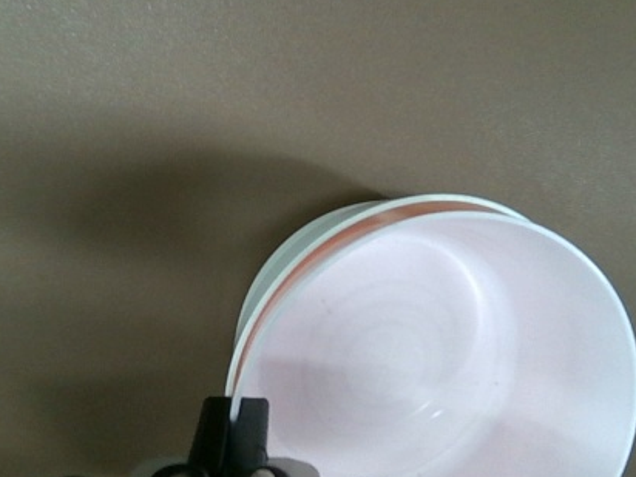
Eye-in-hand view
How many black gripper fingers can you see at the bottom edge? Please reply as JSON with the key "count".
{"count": 2}
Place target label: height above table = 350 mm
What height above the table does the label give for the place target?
The label gives a height of 350 mm above the table.
The white bowl at (306, 244) is how far from the camera in cm?
18.1 centimetres.
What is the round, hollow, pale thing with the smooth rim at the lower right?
A bowl
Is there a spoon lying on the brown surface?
No, there is no spoon on the brown surface.
point (172, 465) or point (554, 345) nearer to camera
Point (172, 465).
